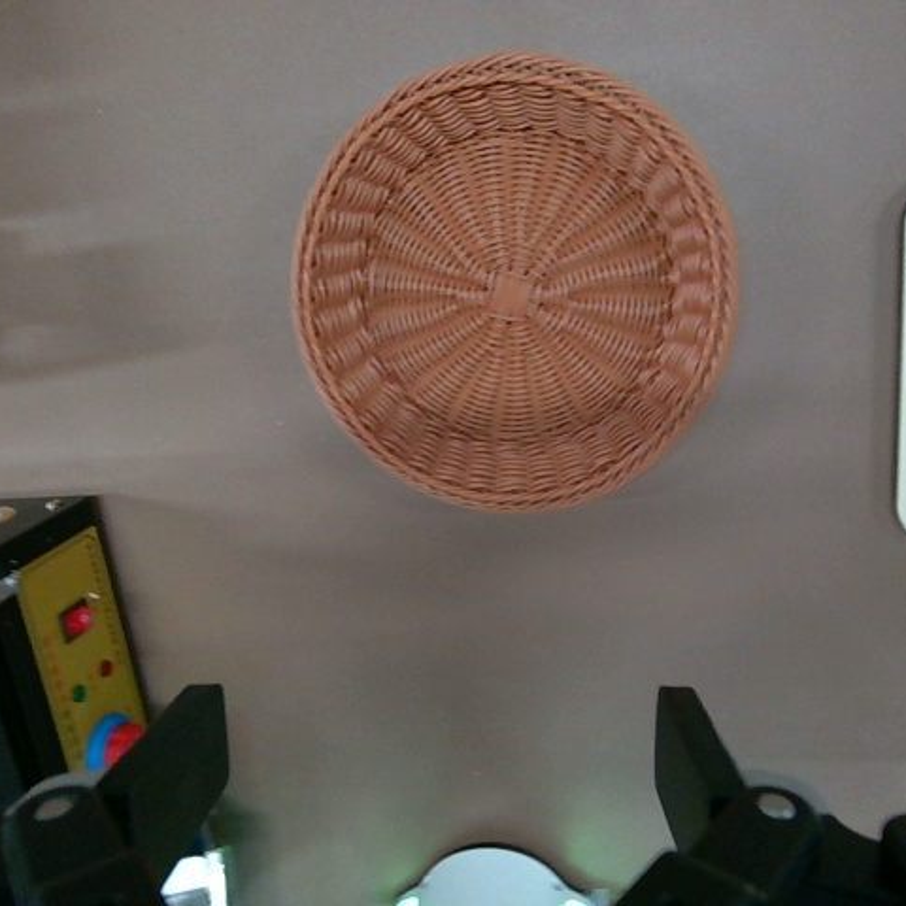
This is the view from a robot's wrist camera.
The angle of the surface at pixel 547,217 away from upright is 86 degrees.
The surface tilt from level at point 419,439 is 56 degrees.
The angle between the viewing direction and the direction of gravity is 18 degrees.
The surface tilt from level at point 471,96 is 63 degrees.
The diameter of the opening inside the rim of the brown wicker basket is 11 in.
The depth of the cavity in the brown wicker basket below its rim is 2 in.
